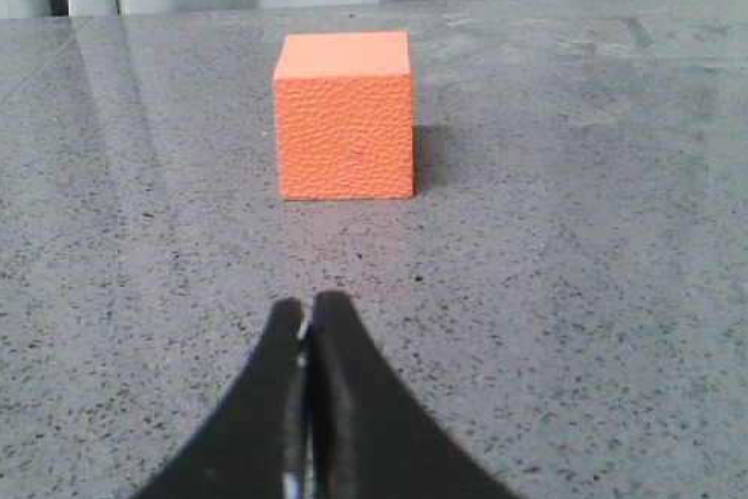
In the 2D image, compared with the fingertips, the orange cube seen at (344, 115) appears higher.
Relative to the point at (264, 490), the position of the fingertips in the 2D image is higher.
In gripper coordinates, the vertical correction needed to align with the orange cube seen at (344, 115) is 30 mm down.
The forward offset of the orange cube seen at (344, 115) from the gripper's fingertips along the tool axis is 210 mm.
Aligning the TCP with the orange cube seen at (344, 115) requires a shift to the right.
